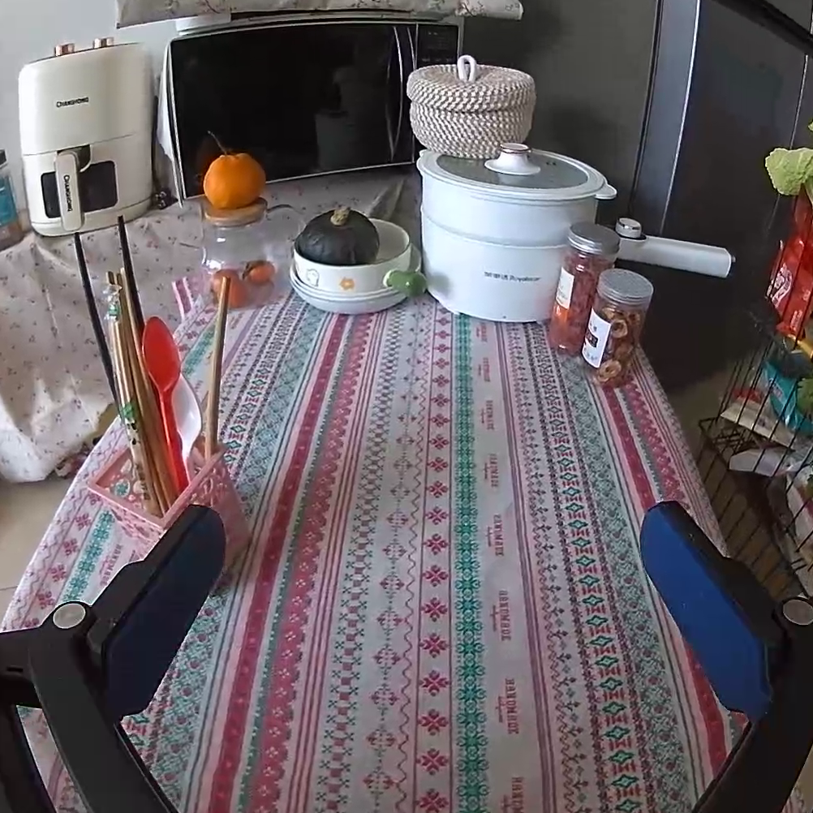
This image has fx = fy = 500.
Checking the red spoon against the white pot at 496,220, the one with less depth is the red spoon.
In this photo, of the squash at 334,238 and the pink lattice basket, the more distant one is the squash.
The span of the squash at 334,238 from edge to edge is 0.10 m.
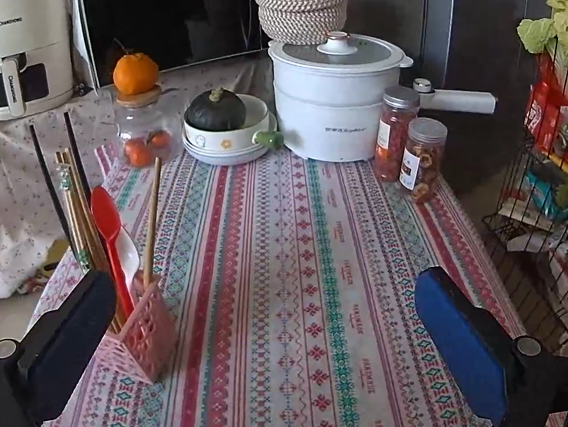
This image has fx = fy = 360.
Checking the red spoon against the white pot at 330,85, the one with less depth is the red spoon.
In this photo, of the pink lattice basket and the squash at 217,109, the more distant one is the squash.
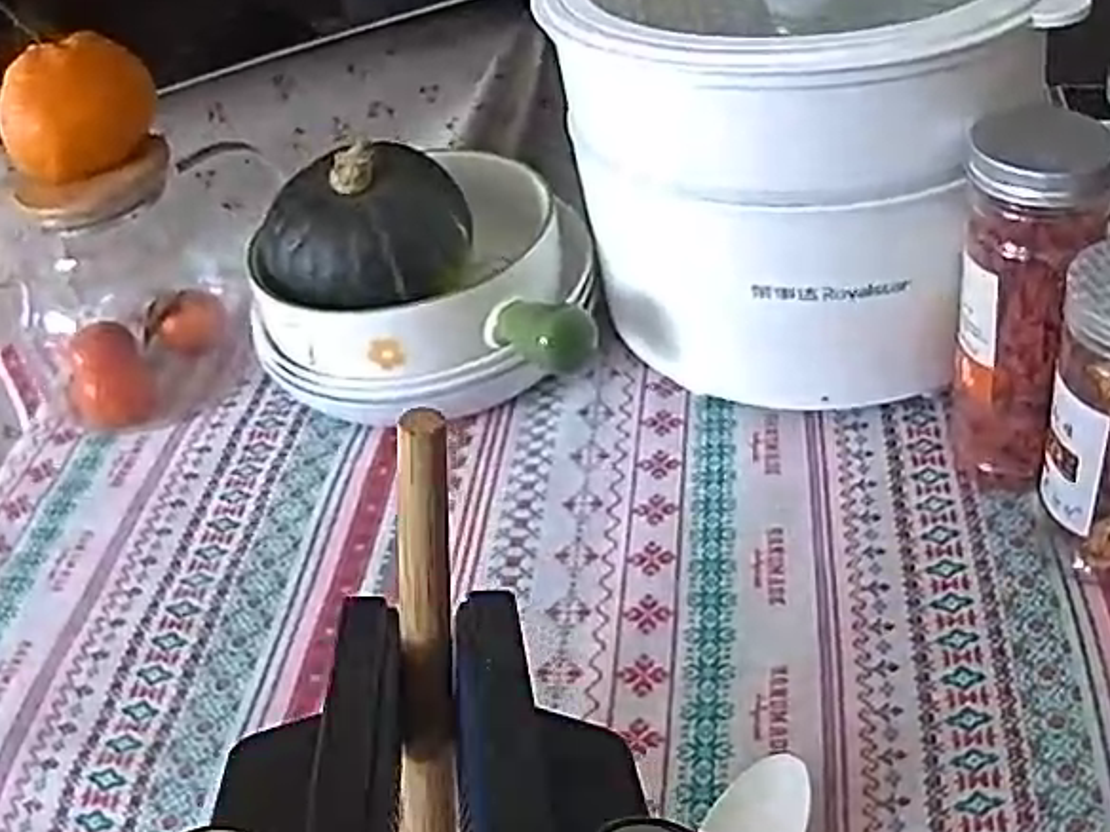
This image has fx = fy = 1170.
Checking the squash at 367,225 against the thin round wooden stick at 421,439, the one with less depth is the thin round wooden stick.
In this photo, of the white pot at 780,105 and the white spoon, the more distant one is the white pot.
